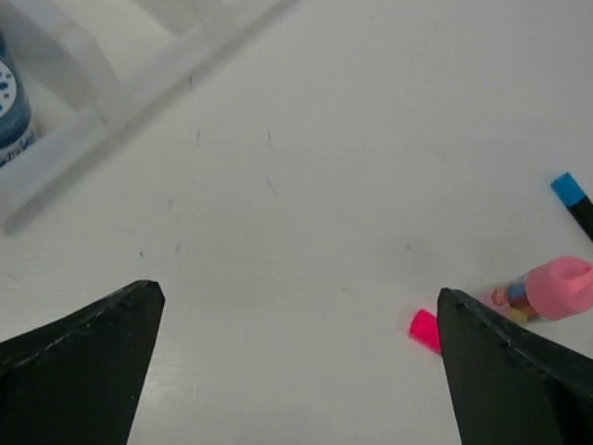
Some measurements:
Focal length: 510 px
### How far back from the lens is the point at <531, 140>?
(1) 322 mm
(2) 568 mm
(2)

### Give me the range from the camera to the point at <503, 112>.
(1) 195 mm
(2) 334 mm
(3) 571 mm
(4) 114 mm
(3)

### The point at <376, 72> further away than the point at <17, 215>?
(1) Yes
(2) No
(1)

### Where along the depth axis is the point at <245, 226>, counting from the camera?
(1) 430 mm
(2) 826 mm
(1)

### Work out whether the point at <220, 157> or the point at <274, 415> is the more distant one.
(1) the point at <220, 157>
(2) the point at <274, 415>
(1)

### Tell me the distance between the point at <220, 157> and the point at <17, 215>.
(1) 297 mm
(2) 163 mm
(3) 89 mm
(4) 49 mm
(2)

